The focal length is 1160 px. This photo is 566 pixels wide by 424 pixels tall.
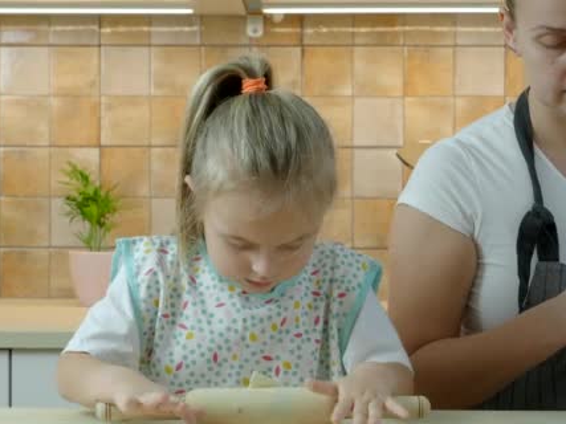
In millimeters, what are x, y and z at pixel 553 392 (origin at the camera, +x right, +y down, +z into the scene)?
(304, 203, 1317)

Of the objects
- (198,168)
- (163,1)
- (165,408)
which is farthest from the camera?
(163,1)

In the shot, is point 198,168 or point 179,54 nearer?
point 198,168

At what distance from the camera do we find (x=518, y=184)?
133cm

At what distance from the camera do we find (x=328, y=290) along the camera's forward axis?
4.34 ft

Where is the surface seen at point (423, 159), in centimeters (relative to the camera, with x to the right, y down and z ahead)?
(16, -6, 137)

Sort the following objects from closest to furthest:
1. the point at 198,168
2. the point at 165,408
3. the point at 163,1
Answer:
the point at 165,408, the point at 198,168, the point at 163,1

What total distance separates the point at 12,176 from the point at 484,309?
54.6 inches

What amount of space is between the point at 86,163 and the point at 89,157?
0.05ft

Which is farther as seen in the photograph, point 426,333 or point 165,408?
point 426,333

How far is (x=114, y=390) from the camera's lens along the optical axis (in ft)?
3.32

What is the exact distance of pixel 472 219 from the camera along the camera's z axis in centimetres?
132

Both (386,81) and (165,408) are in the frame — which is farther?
(386,81)

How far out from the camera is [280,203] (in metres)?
1.12

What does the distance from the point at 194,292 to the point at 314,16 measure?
1272mm

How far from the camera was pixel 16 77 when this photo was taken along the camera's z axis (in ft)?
8.05

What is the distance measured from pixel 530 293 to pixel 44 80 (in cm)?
143

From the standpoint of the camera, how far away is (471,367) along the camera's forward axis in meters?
1.28

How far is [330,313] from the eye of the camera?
1316mm

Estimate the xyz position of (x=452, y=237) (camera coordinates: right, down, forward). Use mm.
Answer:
(190, 29, 1313)

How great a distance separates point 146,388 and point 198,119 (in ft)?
1.10

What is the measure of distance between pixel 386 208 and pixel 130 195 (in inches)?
21.4

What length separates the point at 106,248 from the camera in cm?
241
